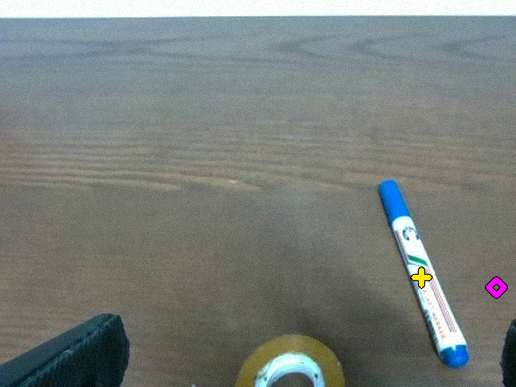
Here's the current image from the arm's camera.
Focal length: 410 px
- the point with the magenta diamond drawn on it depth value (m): 0.242
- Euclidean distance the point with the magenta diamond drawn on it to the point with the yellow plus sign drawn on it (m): 0.053
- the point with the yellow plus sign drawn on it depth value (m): 0.241
